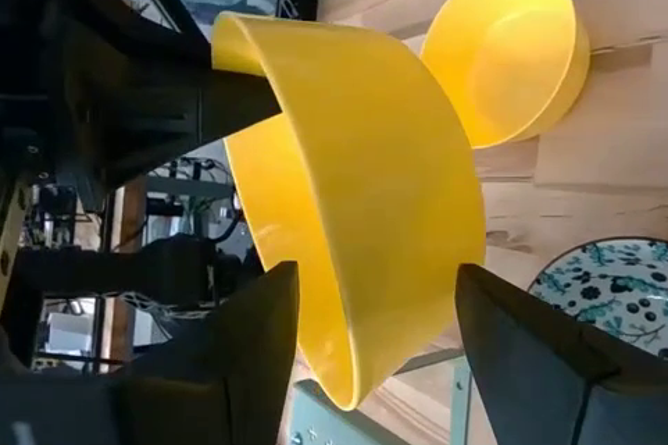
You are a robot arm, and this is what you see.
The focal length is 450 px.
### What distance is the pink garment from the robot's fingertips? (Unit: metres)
I don't see any pink garment in this image.

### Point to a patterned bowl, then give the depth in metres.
[654, 301], 0.238 m

